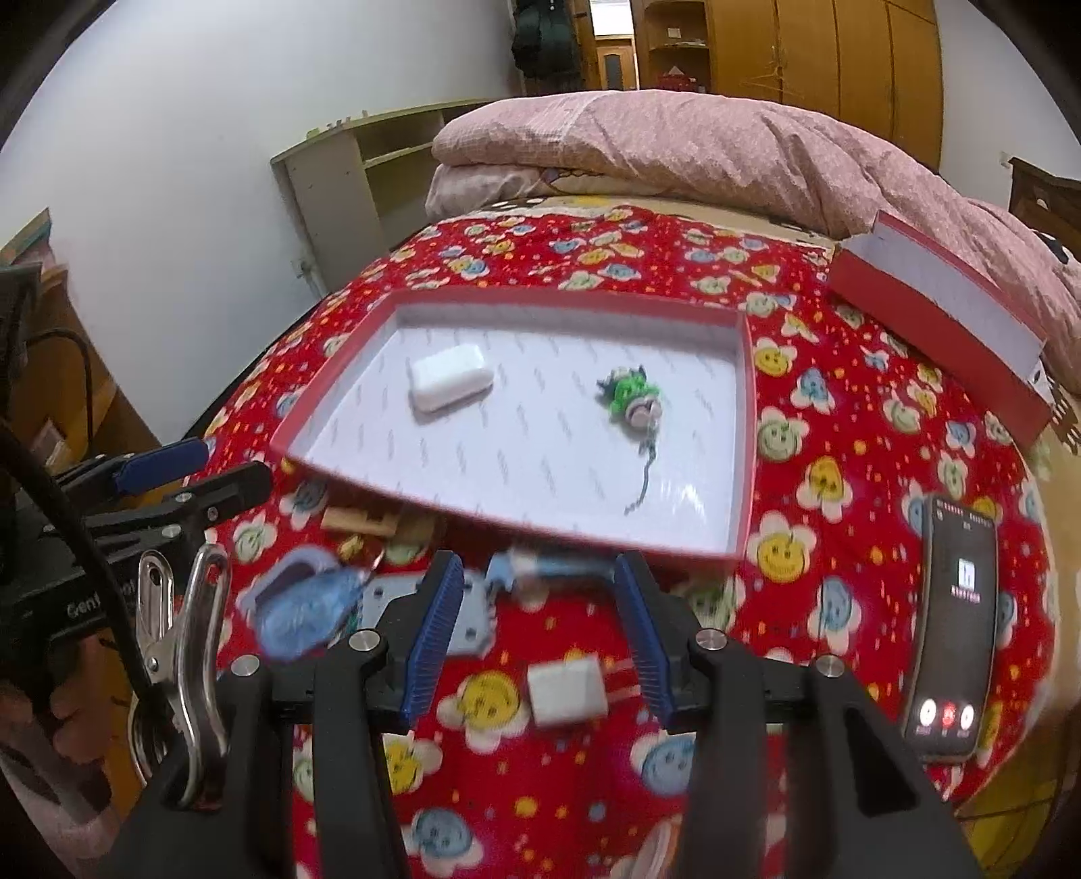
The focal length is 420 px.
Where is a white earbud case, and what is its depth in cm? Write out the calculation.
Position in the image: (451, 376)
Opposite edges: (410, 392), (485, 362)
Apparent size = sqrt((485 - 410)^2 + (392 - 362)^2) = 81 px
Physical size ≈ 5.2 cm
Depth = focal length * physical size / apparent size = 420 * 5.2 / 81 = 27.0 cm
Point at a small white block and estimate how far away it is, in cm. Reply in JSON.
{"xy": [566, 692], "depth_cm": 14.1}
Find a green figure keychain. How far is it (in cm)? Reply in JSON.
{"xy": [632, 397], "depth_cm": 22.7}
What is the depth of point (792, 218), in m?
0.517
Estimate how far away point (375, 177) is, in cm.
135.9
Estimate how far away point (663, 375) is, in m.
0.257
